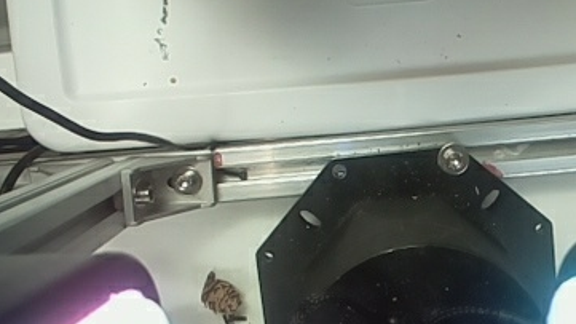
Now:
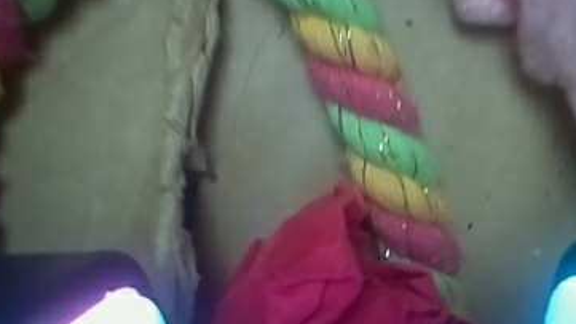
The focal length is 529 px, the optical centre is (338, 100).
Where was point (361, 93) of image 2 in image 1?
out of view
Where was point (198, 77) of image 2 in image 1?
out of view
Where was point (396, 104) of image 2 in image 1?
out of view
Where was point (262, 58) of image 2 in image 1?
out of view
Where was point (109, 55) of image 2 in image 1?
out of view
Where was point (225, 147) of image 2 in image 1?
out of view
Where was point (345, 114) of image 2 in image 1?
out of view
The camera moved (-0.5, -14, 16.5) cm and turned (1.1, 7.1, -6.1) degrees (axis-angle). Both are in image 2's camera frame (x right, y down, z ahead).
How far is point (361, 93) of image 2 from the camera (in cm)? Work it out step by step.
Match in image 1: out of view, so can't triangulate
Estimated depth ~ 10.1 cm
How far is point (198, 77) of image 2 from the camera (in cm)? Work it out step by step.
Match in image 1: out of view, so can't triangulate
Estimated depth ~ 10.4 cm
